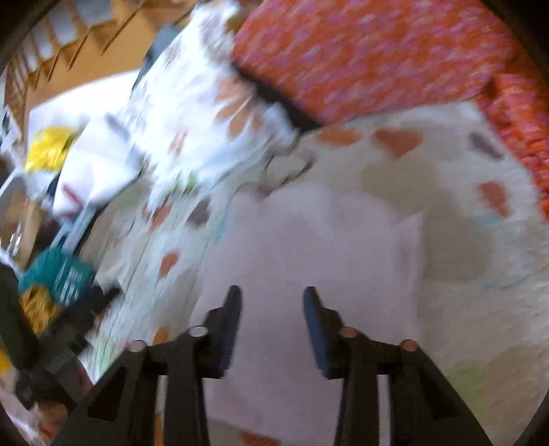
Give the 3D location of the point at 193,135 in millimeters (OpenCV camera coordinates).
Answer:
(-165, -212, 390)

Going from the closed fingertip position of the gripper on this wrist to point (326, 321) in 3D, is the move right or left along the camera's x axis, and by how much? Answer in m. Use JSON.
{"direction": "right", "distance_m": 0.023}

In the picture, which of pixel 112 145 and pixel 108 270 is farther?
pixel 112 145

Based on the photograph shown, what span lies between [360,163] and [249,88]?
0.277 metres

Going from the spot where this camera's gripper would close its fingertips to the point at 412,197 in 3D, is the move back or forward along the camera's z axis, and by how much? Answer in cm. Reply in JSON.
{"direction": "forward", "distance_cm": 8.2}

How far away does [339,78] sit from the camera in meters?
0.325

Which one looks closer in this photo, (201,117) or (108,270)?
(201,117)

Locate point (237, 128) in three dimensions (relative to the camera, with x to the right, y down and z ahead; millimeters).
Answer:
(-67, -211, 373)

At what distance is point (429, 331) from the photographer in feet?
0.434

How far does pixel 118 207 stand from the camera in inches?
25.34

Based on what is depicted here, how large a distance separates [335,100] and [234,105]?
21.4cm

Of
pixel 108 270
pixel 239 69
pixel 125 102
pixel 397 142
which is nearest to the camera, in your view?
pixel 397 142

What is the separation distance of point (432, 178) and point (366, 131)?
0.162 meters

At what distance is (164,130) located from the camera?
0.412m

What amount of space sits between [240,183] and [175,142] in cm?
19.9

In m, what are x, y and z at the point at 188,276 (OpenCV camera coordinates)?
(-0.131, 0.064, 0.311)

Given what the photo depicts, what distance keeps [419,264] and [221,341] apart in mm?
180

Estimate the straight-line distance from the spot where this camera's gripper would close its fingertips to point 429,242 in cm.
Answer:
17.5

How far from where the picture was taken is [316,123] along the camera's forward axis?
1.395 feet

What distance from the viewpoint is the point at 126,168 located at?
612mm

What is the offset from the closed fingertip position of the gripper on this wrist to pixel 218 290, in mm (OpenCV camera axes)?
(-52, 16, 66)

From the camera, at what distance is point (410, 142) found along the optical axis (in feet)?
0.838

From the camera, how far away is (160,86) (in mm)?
341

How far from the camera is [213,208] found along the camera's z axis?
1.275 ft

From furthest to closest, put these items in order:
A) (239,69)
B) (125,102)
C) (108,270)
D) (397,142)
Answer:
(125,102)
(108,270)
(239,69)
(397,142)

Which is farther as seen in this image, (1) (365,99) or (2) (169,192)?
(2) (169,192)

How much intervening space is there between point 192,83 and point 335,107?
308 millimetres
